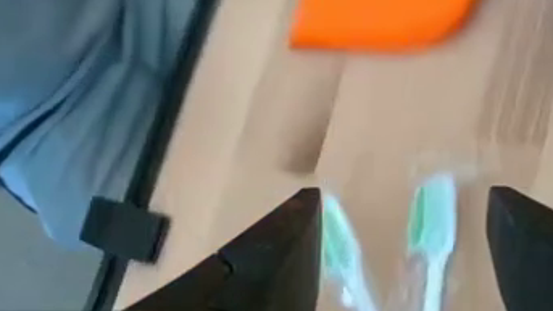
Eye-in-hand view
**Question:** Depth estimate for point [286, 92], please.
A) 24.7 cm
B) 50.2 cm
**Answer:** A

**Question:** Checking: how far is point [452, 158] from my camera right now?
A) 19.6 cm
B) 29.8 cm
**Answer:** A

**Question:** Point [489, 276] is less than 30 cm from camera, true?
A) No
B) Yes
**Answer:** B

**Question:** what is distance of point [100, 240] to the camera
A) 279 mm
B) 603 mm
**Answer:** A

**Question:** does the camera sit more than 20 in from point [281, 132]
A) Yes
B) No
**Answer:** B

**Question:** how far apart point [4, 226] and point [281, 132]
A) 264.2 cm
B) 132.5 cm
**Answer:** B

